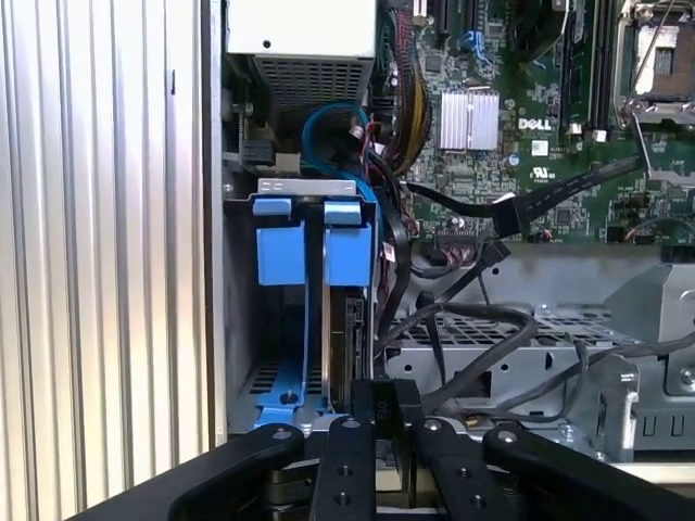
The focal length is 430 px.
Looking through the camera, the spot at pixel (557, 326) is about 32.6 centimeters away.
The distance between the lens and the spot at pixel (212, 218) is 17.9 centimeters.
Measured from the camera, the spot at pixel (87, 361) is 34.9 centimeters away.
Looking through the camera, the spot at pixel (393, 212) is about 23.6 centimeters away.
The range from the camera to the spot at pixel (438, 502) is 8.6 centimeters.
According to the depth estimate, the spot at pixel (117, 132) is 33.5 centimeters from the camera.
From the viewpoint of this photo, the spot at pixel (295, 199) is 19.7 centimeters away.
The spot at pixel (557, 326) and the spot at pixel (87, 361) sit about 37.6 centimeters from each other.
